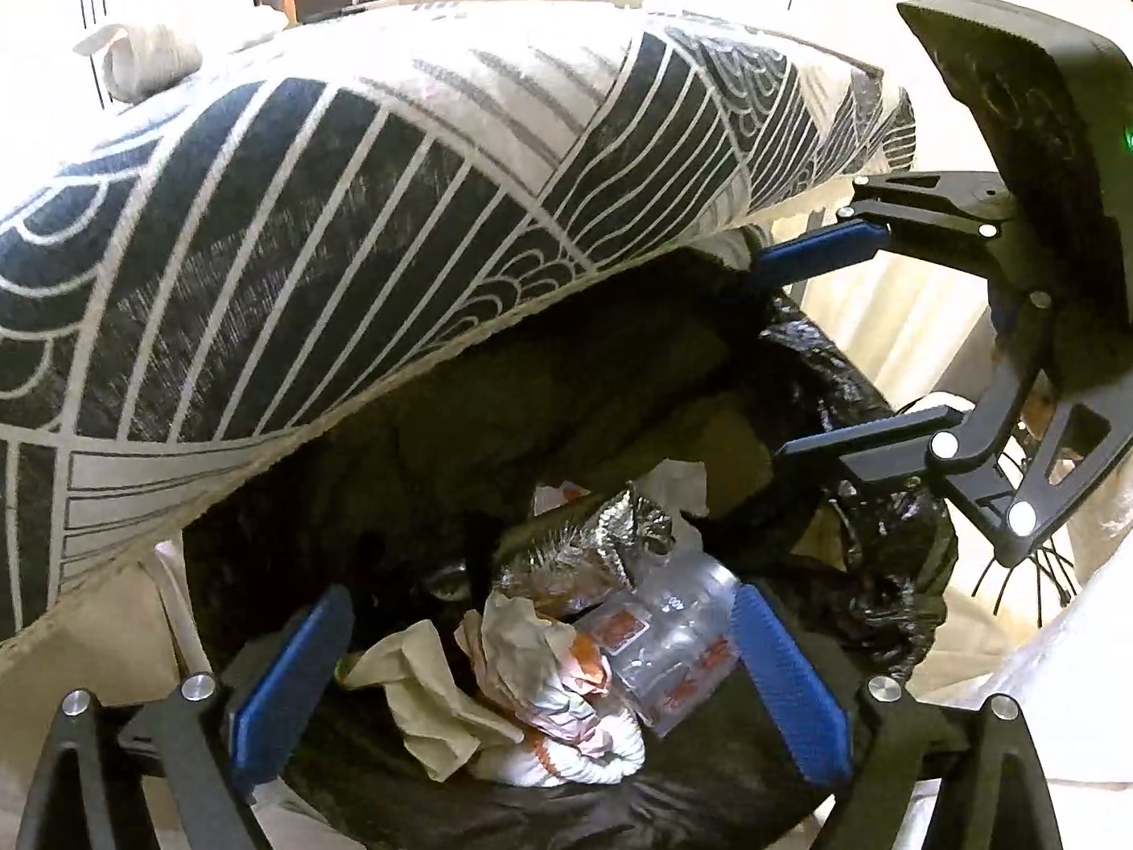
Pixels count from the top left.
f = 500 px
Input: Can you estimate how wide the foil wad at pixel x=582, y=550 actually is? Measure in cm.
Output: 4.5 cm
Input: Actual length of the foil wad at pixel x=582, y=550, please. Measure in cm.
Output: 8.4 cm
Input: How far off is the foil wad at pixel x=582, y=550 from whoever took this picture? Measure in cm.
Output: 21.6 cm
